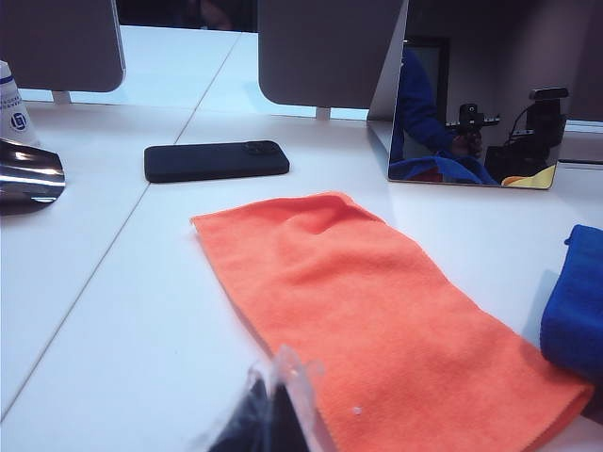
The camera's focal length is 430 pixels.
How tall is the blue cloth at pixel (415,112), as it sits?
12.5 centimeters
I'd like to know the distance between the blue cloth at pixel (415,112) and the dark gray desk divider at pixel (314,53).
21.5 centimeters
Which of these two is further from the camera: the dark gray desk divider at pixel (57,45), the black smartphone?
The dark gray desk divider
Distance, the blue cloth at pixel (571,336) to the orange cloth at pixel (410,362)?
9.1 centimeters
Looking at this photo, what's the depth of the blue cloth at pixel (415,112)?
48.3 centimeters
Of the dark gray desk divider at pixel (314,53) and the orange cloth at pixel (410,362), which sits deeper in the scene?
The dark gray desk divider
